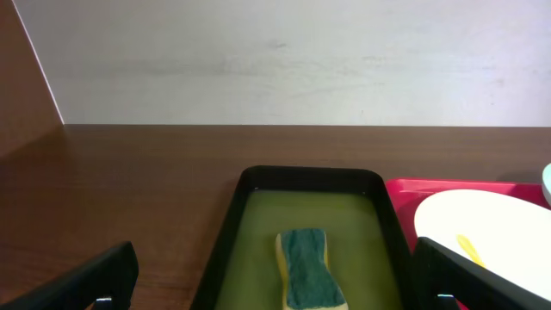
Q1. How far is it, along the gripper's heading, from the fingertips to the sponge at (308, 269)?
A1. 115 mm along the approach axis.

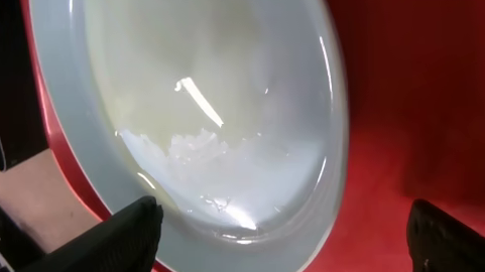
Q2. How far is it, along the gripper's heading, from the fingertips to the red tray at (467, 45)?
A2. 10 mm along the approach axis.

